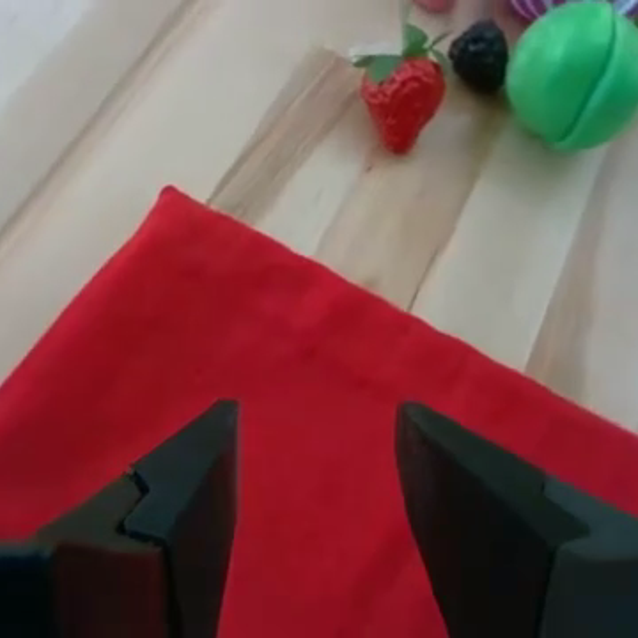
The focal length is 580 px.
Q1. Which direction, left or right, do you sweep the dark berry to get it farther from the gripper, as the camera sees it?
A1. right

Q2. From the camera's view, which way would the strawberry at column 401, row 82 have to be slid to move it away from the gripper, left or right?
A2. right

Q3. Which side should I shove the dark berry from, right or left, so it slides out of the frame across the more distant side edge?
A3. right

